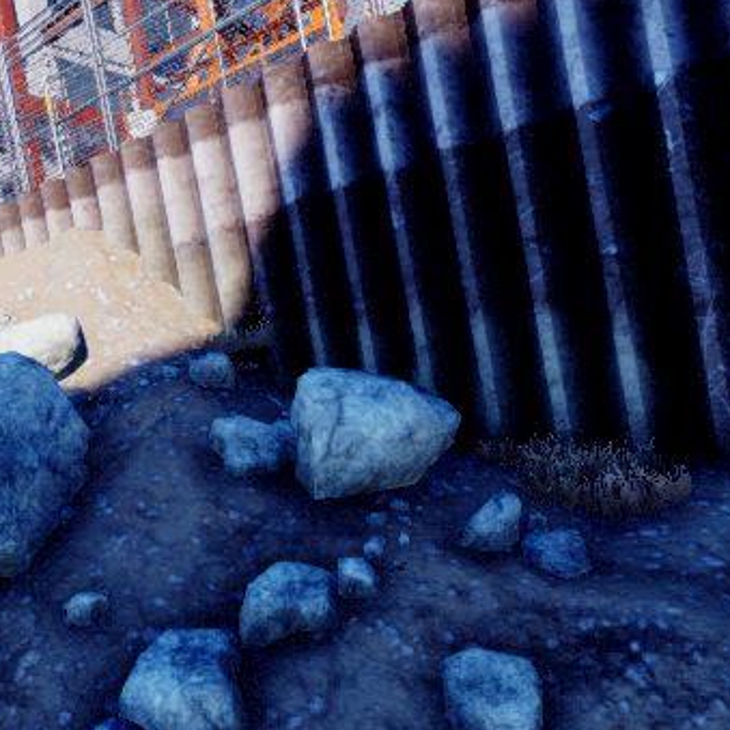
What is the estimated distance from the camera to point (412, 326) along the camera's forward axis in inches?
229

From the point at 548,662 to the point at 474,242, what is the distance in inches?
130

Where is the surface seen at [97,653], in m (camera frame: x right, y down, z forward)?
(-1.31, 1.41, 3.21)

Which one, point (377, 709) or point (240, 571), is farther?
point (240, 571)

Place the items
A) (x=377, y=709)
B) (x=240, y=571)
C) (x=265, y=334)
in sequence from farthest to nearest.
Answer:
(x=265, y=334) → (x=240, y=571) → (x=377, y=709)

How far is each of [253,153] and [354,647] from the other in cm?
474

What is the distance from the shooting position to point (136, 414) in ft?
16.7

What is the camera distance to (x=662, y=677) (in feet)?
9.41

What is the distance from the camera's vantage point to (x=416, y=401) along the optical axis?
4.32m

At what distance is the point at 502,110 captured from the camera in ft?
17.2

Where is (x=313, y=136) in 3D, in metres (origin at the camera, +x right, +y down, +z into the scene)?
(-0.50, -2.05, 6.20)

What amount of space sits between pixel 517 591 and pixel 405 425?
3.79 feet

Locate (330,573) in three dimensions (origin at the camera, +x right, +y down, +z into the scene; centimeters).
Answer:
(-20, 107, 354)

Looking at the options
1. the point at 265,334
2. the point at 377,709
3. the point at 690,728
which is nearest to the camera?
the point at 690,728

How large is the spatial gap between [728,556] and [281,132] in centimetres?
470

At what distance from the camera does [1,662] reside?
10.3ft

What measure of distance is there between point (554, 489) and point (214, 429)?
7.32 feet

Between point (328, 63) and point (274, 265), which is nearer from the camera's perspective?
point (328, 63)

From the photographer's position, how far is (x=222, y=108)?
6.54 meters

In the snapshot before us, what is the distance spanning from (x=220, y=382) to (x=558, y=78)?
11.2 ft

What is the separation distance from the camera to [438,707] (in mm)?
2923

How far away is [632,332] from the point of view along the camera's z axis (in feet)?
16.5

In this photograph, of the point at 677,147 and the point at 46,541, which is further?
the point at 677,147
